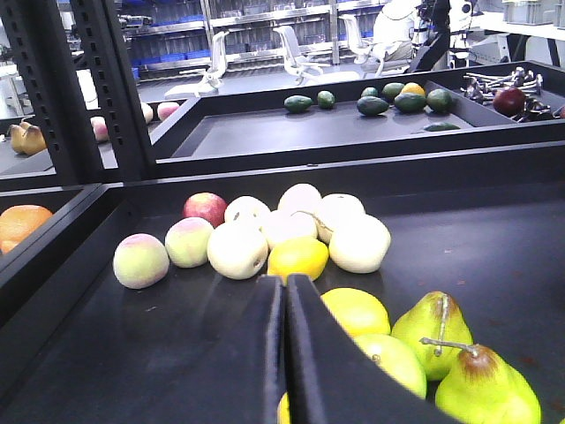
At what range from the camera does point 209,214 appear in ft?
2.375

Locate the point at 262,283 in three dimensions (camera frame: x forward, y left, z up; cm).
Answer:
(11.1, 0.4, -2.2)

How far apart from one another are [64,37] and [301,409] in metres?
0.918

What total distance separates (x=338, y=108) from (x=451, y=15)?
1102mm

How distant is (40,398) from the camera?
46.6cm

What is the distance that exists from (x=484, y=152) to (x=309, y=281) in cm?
76.0

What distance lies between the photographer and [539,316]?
48.6cm

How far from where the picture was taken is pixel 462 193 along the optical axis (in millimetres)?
793

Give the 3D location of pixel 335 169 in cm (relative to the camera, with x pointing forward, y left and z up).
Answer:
(79.9, -10.3, 5.4)

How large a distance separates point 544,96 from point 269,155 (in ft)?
3.024

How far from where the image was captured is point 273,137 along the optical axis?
1248 millimetres

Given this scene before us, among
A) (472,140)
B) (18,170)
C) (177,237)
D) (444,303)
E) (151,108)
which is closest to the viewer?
(444,303)

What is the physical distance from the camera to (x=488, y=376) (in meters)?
0.329

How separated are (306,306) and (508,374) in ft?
1.026

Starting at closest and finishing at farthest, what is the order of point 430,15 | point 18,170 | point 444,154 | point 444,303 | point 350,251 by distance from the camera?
1. point 444,303
2. point 350,251
3. point 444,154
4. point 18,170
5. point 430,15

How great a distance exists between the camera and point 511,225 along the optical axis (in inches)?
26.40

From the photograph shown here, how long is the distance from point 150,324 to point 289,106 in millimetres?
1046

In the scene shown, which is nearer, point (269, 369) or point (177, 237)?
point (269, 369)

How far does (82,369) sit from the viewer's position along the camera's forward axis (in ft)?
1.636

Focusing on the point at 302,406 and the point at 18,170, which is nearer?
the point at 302,406

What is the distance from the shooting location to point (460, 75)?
1.491 m

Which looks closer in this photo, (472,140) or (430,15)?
(472,140)

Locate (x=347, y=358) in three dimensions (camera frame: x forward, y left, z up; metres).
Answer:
(0.078, -0.012, -0.028)
